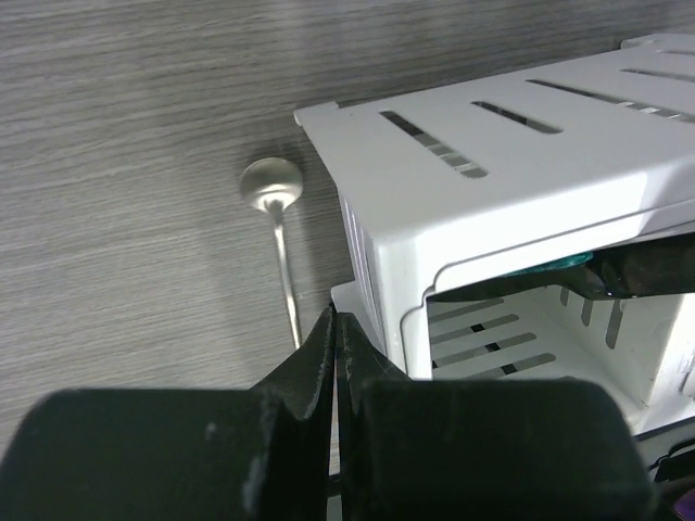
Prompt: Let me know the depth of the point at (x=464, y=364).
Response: approx. 20.4 centimetres

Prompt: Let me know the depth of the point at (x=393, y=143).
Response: approx. 14.2 centimetres

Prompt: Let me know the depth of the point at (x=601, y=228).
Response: approx. 10.7 centimetres

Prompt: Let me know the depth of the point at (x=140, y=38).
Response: approx. 16.5 centimetres

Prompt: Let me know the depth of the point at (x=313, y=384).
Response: approx. 8.2 centimetres

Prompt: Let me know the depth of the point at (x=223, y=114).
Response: approx. 18.6 centimetres

